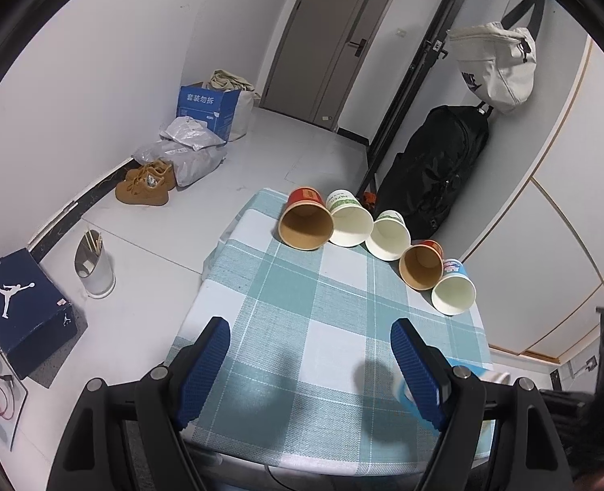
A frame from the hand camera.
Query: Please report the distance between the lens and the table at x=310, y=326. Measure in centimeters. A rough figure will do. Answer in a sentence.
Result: Seen from the camera, the table at x=310, y=326 lies at a depth of 25 centimetres.
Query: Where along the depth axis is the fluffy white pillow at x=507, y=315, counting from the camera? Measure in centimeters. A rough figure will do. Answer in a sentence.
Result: I can't spot any fluffy white pillow.
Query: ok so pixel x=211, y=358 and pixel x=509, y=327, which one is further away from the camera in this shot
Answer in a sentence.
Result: Comparing how far pixel x=211, y=358 and pixel x=509, y=327 are from the camera, the farther is pixel x=509, y=327.
